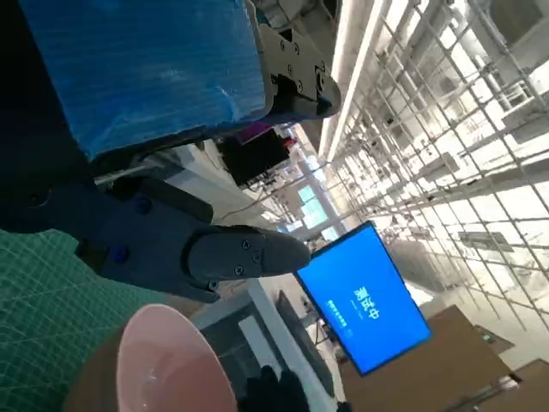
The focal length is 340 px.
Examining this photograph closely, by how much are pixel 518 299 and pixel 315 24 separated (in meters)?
4.552

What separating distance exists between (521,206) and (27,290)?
13.934 feet

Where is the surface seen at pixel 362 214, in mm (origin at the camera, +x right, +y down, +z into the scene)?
(1527, 103, 5784)

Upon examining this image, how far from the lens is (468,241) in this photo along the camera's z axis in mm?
4569

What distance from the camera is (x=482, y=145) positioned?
355.4 centimetres

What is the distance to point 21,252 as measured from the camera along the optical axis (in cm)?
33.2

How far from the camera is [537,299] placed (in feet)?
12.586

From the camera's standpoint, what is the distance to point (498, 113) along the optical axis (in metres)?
3.179

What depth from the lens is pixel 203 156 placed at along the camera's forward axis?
1.399 metres

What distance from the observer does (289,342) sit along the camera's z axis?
1099 mm

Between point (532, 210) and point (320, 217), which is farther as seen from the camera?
point (320, 217)

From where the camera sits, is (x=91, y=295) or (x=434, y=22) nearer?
(x=91, y=295)

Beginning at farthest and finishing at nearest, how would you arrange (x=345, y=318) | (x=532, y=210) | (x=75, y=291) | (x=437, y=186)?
(x=437, y=186) → (x=532, y=210) → (x=345, y=318) → (x=75, y=291)

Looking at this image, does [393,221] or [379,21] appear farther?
[393,221]

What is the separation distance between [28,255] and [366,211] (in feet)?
18.789

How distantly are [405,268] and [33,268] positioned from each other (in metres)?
5.660

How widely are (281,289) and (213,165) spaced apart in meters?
0.626

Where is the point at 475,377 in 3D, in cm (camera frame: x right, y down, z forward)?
(182.5, 152.7, 300.7)

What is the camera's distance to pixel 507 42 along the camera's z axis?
2655 mm

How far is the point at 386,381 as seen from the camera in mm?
2946

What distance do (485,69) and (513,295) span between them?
284.5 centimetres

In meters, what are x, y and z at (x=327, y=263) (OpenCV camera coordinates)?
(0.197, 0.205, 1.236)

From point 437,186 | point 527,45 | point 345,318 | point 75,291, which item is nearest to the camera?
point 75,291
